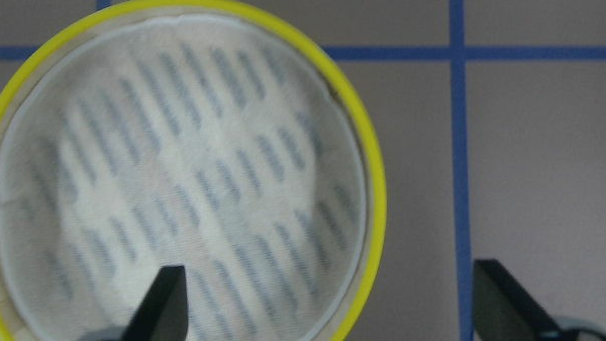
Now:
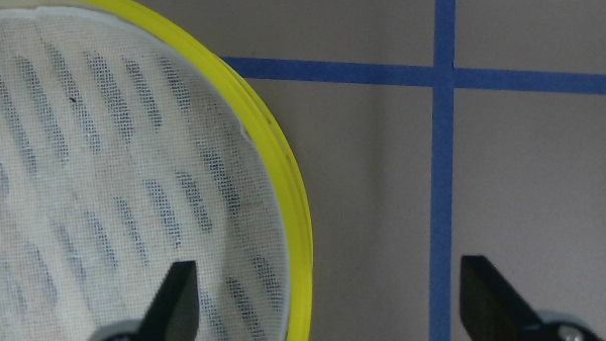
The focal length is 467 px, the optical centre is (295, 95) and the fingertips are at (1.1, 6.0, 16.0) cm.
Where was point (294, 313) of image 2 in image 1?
[372, 219]
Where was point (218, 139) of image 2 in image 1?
[307, 103]
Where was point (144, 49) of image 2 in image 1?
[252, 41]
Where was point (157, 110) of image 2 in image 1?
[262, 85]
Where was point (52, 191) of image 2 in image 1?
[191, 147]
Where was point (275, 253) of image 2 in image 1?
[350, 181]
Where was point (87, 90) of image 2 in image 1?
[212, 73]
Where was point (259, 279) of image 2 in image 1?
[340, 201]
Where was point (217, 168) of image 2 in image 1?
[307, 124]
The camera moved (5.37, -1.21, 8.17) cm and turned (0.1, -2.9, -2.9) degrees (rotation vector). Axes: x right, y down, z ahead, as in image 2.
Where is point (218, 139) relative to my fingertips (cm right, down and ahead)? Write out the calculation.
Same point in image 1: (307, 103)
Lens distortion: small
With the camera's turn undone = (307, 103) rotated by (-0.1, 2.9, 2.9) degrees = (330, 105)
Disparity in x = 330 - 218 = 112 px
Pixels from centre = 330 - 295 = 35 px
Depth = (focal length * move right - pixels from centre * move ahead) / disparity = (467 * 5.37 - 35 * 8.17) / 112 = (2507.79 - 285.95) / 112 = 2221.84 / 112 = 19.8 cm
Right of the camera = (x - centre x) * depth / focal length = (218 - 295) * 19.8 / 467 = -3.3 cm
Down from the camera = (y - centre y) * depth / focal length = (139 - 95) * 19.8 / 467 = 1.9 cm
Offset = (right, down, depth) - fingertips = (-3.3, 1.9, 19.8) - (1.1, 6.0, 16.0) = (-4.4, -4.1, 3.8) cm
Between the fingers? no
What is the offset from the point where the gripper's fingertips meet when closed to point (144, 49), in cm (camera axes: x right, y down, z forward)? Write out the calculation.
Same point in image 1: (252, 41)
Lens distortion: small
With the camera's turn undone = (252, 41) rotated by (-0.1, 2.9, 2.9) degrees = (278, 40)
Disparity in x = 278 - 144 = 134 px
Pixels from centre = 278 - 295 = -17 px
Depth = (focal length * move right - pixels from centre * move ahead) / disparity = (467 * 5.37 - (-17) * 8.17) / 134 = (2507.79 - (-138.89)) / 134 = 2646.68 / 134 = 19.8 cm
Right of the camera = (x - centre x) * depth / focal length = (144 - 295) * 19.8 / 467 = -6.4 cm
Down from the camera = (y - centre y) * depth / focal length = (49 - 95) * 19.8 / 467 = -2.0 cm
Offset = (right, down, depth) - fingertips = (-6.4, -2.0, 19.8) - (1.1, 6.0, 16.0) = (-7.5, -8.0, 3.8) cm
Between the fingers? no
